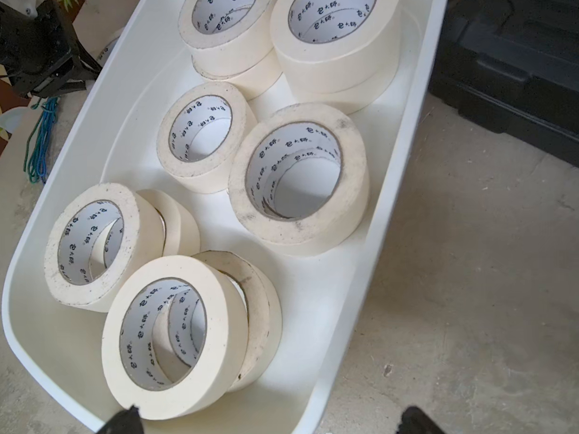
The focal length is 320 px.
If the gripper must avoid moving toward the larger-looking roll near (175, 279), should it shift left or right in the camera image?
right
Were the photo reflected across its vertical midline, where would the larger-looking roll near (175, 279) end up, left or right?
right
